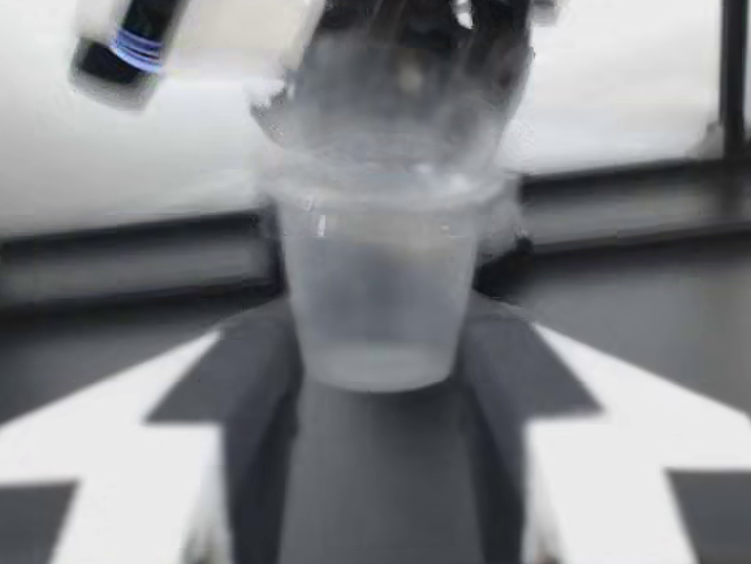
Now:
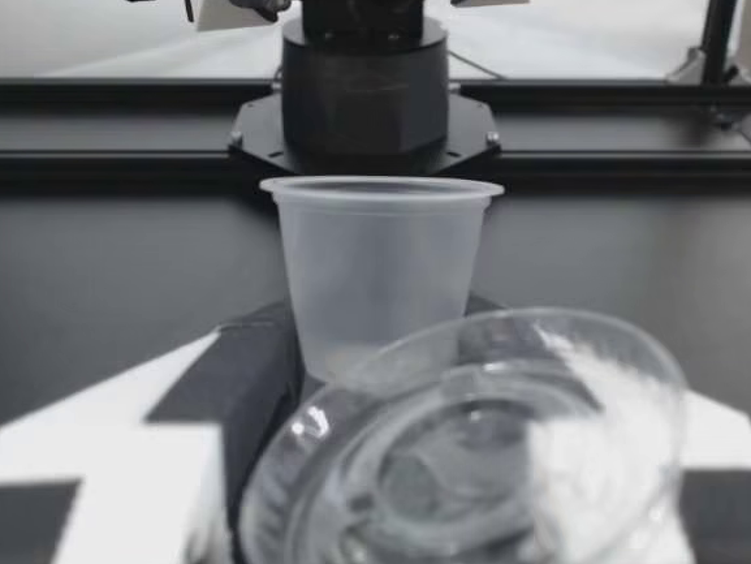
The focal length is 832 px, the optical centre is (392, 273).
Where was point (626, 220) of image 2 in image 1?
[663, 299]
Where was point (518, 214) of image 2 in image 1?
[555, 304]
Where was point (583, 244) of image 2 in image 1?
[623, 327]
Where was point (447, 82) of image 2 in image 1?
hidden
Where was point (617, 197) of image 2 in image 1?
[652, 277]
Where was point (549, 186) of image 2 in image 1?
[583, 274]
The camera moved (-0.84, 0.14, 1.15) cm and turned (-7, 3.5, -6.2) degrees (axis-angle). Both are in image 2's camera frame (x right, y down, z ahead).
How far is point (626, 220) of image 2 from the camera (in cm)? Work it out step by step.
Same point in image 1: (663, 299)
Lens distortion: small
With the camera's turn undone = (663, 299) rotated by (7, -3.5, 6.2) degrees = (609, 224)
Parallax in x = 609 − 626 = -17 px
Pixels from centre = 609 − 392 = 217 px
Depth = (focal length × move right − pixels from centre × move ahead) / parallax = (832 × (-0.84) − 217 × 1.15) / (-17) = (-698.88 − 249.55) / (-17) = -948.43 / (-17) = 55.8 cm
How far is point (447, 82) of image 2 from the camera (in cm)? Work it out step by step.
Same point in image 1: hidden, so can't triangulate
Estimated depth ≈ 61.7 cm
